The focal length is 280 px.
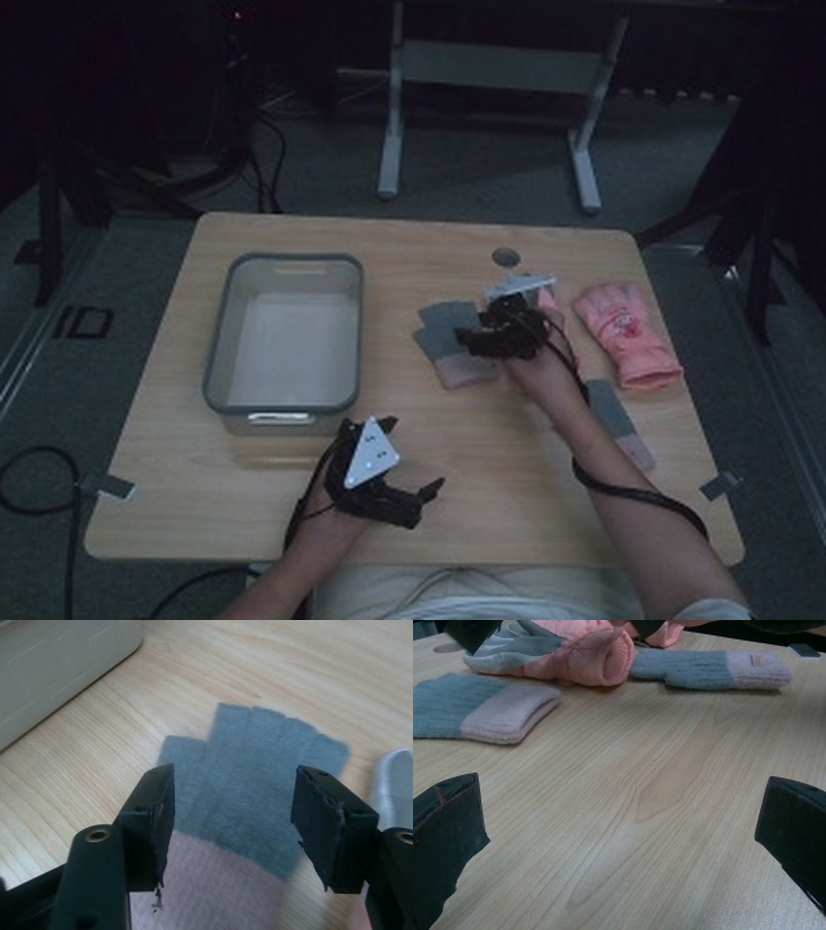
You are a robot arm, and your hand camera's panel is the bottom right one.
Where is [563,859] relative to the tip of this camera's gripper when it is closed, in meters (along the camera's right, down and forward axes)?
(-0.027, 0.035, 0.026)

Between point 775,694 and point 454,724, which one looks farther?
point 775,694

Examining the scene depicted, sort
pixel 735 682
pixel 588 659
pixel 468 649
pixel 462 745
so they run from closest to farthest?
pixel 468 649 < pixel 462 745 < pixel 588 659 < pixel 735 682

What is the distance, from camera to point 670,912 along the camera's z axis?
0.12 m

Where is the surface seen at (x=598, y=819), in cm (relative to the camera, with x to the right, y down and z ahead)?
(-1.2, 2.5, 16.0)

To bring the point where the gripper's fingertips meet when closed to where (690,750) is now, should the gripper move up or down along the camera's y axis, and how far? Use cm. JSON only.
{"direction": "up", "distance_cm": 2.6}

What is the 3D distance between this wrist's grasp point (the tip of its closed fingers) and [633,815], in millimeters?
53

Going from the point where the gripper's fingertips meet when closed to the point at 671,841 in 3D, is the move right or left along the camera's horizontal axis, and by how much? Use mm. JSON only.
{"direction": "right", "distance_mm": 28}

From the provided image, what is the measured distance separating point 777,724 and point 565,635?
22.6 cm

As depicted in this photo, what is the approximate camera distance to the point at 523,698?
0.768 feet

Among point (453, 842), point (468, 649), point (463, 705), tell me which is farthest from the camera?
point (463, 705)

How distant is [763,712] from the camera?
0.847ft

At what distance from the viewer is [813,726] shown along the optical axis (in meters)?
0.24

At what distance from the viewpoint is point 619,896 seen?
4.98 inches

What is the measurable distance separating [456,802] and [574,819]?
0.09 meters

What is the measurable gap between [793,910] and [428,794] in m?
0.15

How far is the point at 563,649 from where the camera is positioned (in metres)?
0.28

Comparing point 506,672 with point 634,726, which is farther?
point 506,672

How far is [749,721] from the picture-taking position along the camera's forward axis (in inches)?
9.70

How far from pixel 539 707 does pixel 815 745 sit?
0.22 meters

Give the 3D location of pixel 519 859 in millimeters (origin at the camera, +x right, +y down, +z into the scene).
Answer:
(-51, 43, 138)

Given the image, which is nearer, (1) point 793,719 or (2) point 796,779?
(2) point 796,779

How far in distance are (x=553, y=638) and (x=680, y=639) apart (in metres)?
0.21

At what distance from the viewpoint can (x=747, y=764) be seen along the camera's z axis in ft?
0.66

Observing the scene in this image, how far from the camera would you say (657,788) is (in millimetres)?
181

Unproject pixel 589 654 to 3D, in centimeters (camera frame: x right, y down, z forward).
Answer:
(-2.9, -11.3, 26.0)

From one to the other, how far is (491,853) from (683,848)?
100mm
